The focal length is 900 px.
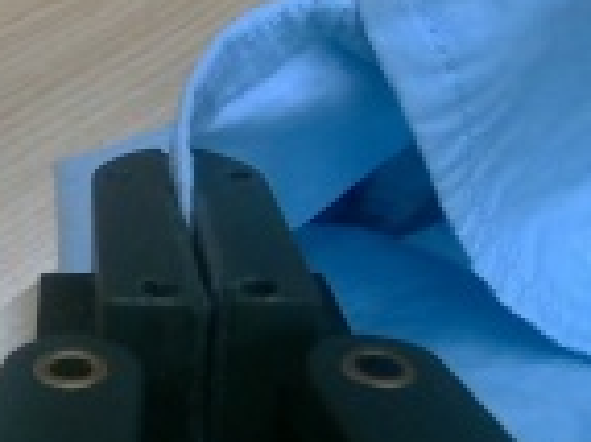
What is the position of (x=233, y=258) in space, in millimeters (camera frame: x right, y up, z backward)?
(-6, -4, -88)

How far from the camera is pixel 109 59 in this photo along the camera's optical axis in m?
0.22

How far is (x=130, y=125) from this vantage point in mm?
214

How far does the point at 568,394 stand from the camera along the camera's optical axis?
21.7 centimetres

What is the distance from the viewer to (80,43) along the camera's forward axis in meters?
0.22

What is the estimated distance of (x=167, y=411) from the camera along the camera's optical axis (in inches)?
3.16

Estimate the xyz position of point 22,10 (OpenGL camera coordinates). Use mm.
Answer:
(-68, 54, -217)

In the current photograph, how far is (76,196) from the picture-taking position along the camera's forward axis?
0.20 meters

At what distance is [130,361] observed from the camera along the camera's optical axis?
7.3cm

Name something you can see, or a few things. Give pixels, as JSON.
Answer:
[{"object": "collar", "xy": [522, 68]}]

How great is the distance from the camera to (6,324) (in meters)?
0.18
